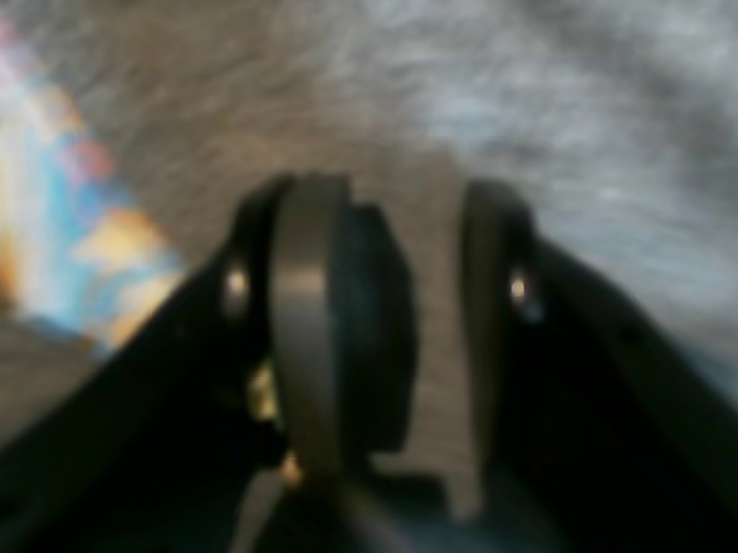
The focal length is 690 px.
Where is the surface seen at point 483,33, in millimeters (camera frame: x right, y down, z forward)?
(25, -53, 147)

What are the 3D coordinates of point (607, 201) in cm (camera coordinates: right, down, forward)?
(4.9, -1.5, 13.9)

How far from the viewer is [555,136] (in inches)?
5.60

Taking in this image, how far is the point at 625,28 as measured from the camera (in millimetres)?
139

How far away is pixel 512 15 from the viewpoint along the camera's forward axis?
0.146 m

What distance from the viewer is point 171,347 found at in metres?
0.081

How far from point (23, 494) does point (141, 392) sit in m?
0.016

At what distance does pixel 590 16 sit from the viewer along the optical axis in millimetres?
142

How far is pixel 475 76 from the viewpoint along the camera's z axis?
0.483 feet

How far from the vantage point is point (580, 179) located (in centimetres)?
14.0

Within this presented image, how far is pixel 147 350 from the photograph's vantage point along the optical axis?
81mm

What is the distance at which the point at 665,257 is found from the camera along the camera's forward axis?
0.135 meters

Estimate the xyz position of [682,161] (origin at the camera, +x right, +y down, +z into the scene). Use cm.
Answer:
(6.3, -2.3, 13.5)
